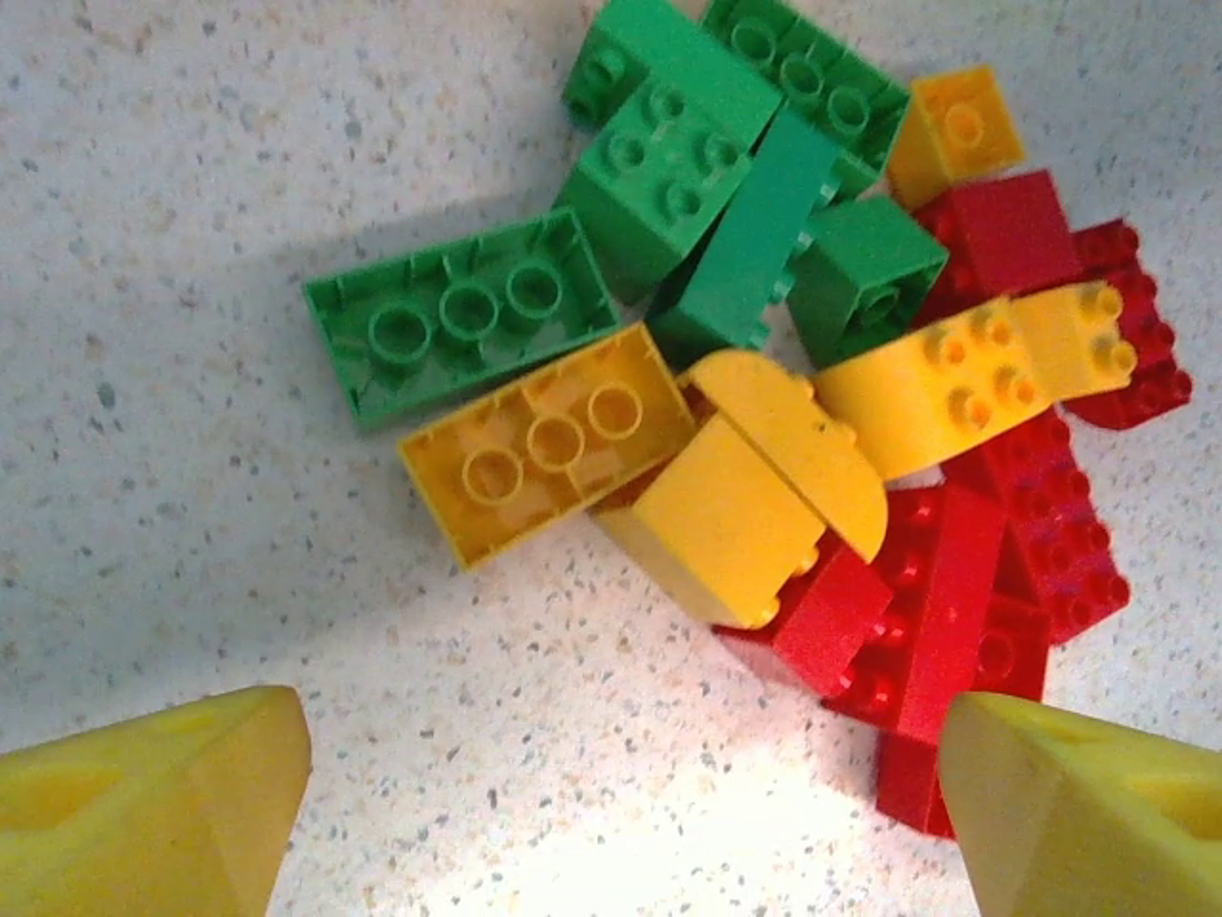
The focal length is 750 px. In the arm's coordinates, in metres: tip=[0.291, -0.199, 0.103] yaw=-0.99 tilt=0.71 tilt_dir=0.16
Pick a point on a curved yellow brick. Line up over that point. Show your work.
Curved yellow brick: at (812, 449)
Where the gripper would land: (495, 659)
Offset right in the picture ≈ 0.067 m
Offset up in the picture ≈ 0.049 m
Picture right, in the arm's axes = (cos(yaw), sin(yaw)) = (cos(-0.99), sin(-0.99)) = (0.549, -0.836)
Picture up, in the arm's axes = (-sin(yaw), cos(yaw)) = (0.836, 0.549)
Move = offset right * picture right + offset up * picture up = 0.067 * (0.549, -0.836) + 0.049 * (0.836, 0.549) = (0.078, -0.029) m
New position = tip + move = (0.291, -0.199) + (0.078, -0.029) = (0.369, -0.228) m
Length of the move = sqrt(0.078^2 + (-0.029)^2) = 0.083 m
Lined up to begin with (within 0.02 m)? 0.083 >= 0.02, so no
